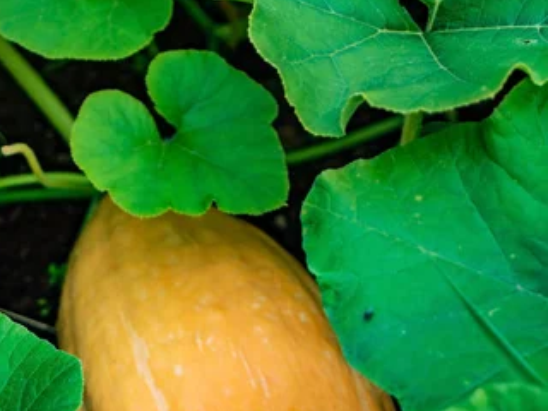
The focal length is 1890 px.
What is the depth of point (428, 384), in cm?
102.1
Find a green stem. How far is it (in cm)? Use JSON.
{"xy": [4, 48], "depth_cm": 131.6}
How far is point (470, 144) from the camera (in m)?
1.06
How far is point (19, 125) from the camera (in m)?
1.40
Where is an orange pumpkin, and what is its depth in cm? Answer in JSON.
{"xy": [230, 410], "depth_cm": 111.5}
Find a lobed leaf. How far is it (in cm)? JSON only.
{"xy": [197, 146], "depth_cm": 116.8}
